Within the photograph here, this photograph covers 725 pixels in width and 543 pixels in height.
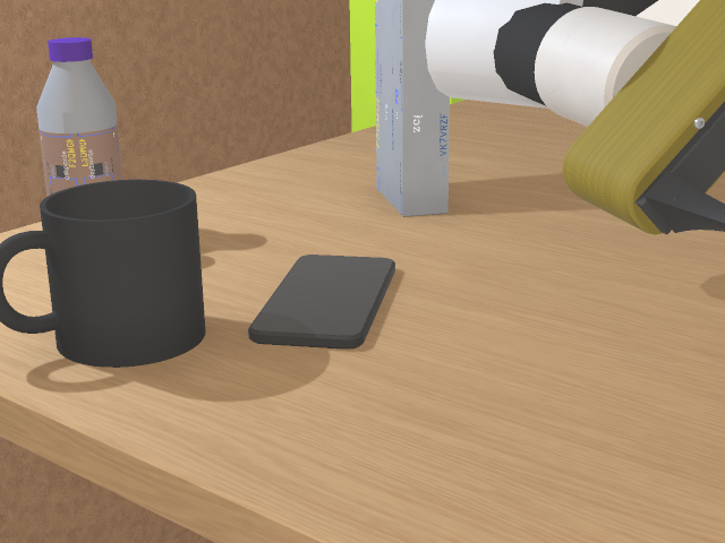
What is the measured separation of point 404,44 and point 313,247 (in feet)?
0.558

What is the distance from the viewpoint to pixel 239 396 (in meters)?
0.554

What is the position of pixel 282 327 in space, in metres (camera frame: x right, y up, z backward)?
(-0.047, -0.033, -0.620)

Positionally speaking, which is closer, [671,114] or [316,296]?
[671,114]

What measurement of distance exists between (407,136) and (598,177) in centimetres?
34.8

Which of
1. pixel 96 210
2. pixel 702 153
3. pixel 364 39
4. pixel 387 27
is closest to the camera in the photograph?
pixel 702 153

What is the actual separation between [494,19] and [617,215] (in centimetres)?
17.4

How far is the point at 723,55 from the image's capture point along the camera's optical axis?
19.11 inches

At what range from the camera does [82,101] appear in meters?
0.744

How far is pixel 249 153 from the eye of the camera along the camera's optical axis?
152.1 cm

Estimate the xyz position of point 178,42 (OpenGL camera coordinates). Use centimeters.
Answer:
(-23.8, 29.7, -137.3)

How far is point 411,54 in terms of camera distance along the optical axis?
0.812m

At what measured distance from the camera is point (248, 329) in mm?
621

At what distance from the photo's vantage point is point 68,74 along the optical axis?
0.744 meters

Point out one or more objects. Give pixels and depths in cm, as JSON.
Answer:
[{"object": "mug", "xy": [113, 273], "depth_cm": 57.1}, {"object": "phone", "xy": [324, 302], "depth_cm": 65.7}, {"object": "bottle", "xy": [77, 120], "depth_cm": 74.4}]

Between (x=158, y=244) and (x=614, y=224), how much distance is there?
1.301 feet

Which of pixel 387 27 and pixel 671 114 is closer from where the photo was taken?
pixel 671 114

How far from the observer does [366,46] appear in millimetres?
2266
